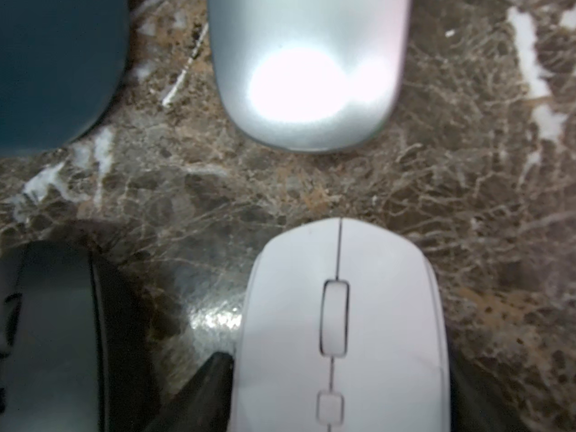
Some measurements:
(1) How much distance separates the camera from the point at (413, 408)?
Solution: Around 74 millimeters.
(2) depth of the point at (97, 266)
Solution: Around 113 millimeters.
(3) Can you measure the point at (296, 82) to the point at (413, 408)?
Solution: Around 83 millimeters.
